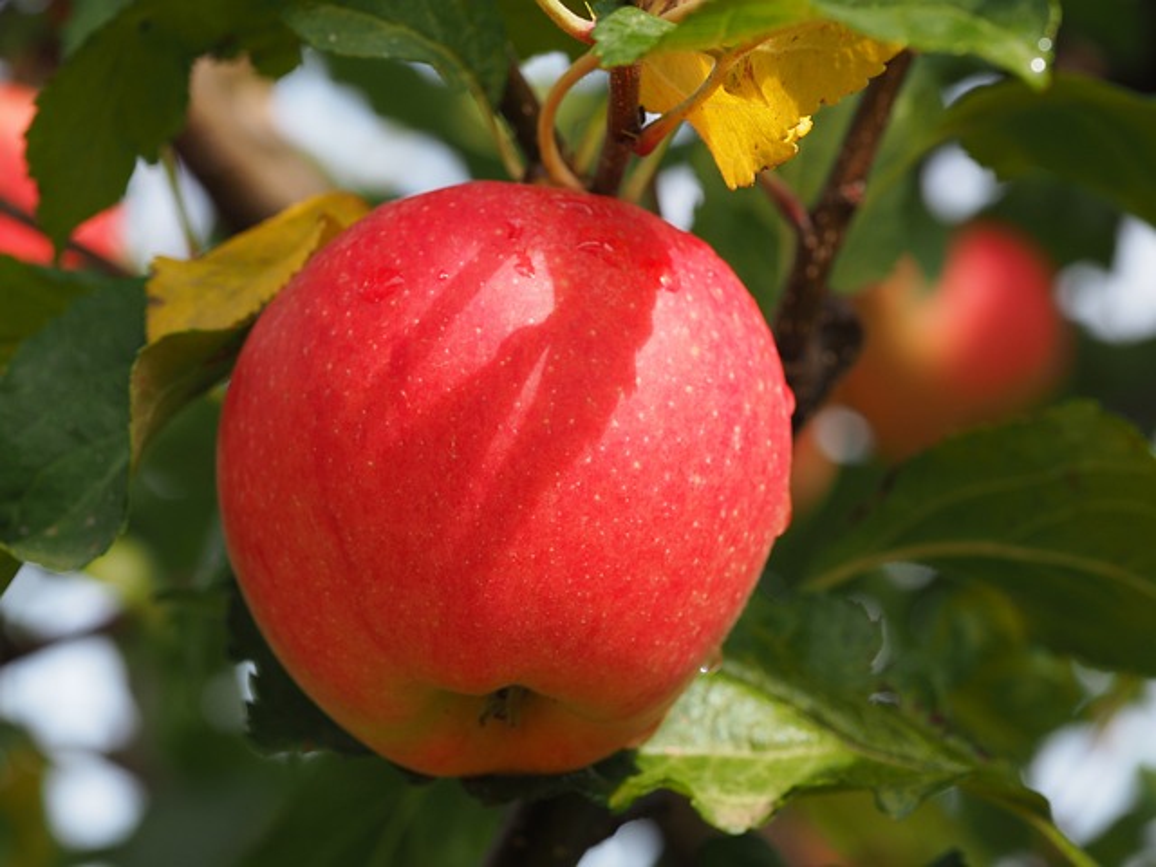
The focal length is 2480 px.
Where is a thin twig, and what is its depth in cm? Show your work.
Pixel: (819, 246)
Opposite edges: (793, 423), (898, 55)
Size in the image = √((898 − 793)² + (423 − 55)²) = 383 px
Real size ≈ 5.8 cm
Distance = focal length × real size ÷ size in the image = 2480 × 5.8 ÷ 383 = 37.6 cm
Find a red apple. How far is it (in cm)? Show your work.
Pixel: (506, 475)
Opposite edges: (387, 752), (620, 205)
Size in the image = √((620 − 387)² + (752 − 205)²) = 595 px
Real size ≈ 7.3 cm
Distance = focal length × real size ÷ size in the image = 2480 × 7.3 ÷ 595 = 30.4 cm
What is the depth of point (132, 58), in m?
0.364
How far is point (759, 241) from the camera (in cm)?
45.6
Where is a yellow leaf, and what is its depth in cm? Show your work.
Pixel: (221, 306)
Opposite edges: (130, 432), (329, 194)
Size in the image = √((329 − 130)² + (432 − 194)²) = 310 px
Real size ≈ 4.3 cm
Distance = focal length × real size ÷ size in the image = 2480 × 4.3 ÷ 310 = 34.4 cm
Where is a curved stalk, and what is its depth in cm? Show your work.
Pixel: (551, 114)
Opposite edges: (551, 179), (587, 51)
Size in the image = √((587 − 551)² + (179 − 51)²) = 133 px
Real size ≈ 1.8 cm
Distance = focal length × real size ÷ size in the image = 2480 × 1.8 ÷ 133 = 33.6 cm
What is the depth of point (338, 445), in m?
0.299
